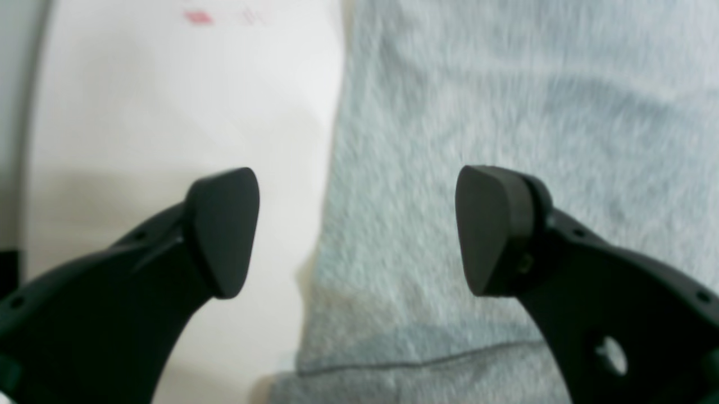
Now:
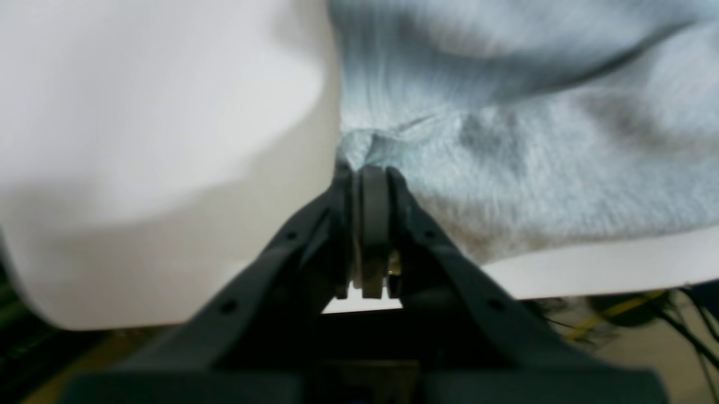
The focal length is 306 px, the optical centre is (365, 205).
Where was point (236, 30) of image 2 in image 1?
[299, 285]
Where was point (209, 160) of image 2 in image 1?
[251, 359]
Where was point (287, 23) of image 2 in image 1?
[333, 291]
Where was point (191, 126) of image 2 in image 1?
[246, 332]
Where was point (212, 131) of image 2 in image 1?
[260, 340]
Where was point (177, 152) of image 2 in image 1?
[228, 346]
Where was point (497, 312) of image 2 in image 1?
on the gripper
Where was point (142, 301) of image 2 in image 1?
out of view
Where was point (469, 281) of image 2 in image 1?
on the gripper
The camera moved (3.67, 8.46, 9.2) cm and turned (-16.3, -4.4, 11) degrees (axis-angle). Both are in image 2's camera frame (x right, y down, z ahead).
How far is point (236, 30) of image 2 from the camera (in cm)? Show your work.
In image 1: (299, 285)
Lens distortion: small
Corrected for the turn = (299, 285) rotated by (16.3, 4.4, -11) degrees = (333, 205)
Parallax in y = 205 - 30 = 175 px
Pixels from centre = 205 - 205 = 0 px
Depth = (focal length * move down - pixels from centre * move ahead) / parallax = (306 * 8.46 - 0 * 9.2) / 175 = (2588.76 - 0) / 175 = 2588.76 / 175 = 14.8 cm
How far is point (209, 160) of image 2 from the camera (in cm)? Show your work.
In image 1: (251, 359)
Lens distortion: small
Corrected for the turn = (251, 359) rotated by (16.3, 4.4, -11) degrees = (306, 274)
Parallax in y = 274 - 160 = 114 px
Pixels from centre = 274 - 205 = 69 px
Depth = (focal length * move down - pixels from centre * move ahead) / parallax = (306 * 8.46 - 69 * 9.2) / 114 = (2588.76 - 634.8) / 114 = 1953.96 / 114 = 17.1 cm
